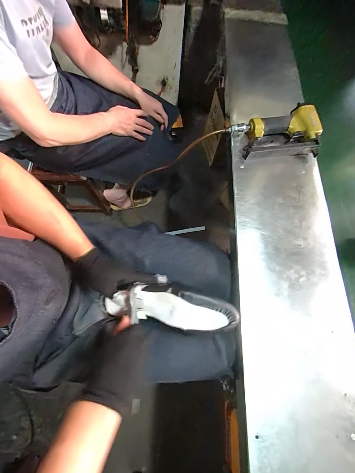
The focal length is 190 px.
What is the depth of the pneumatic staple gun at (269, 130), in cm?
48.5
